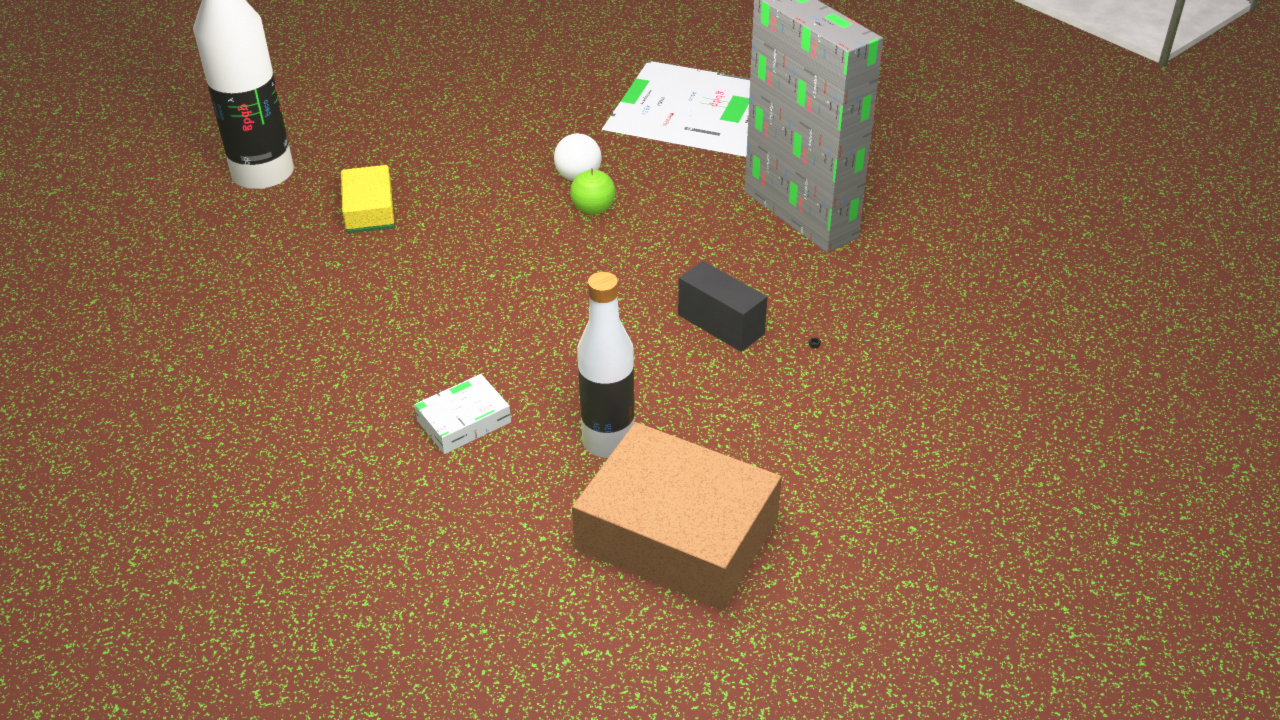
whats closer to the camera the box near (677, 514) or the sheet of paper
the box
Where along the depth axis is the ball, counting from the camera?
186 centimeters
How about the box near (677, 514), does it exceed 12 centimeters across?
yes
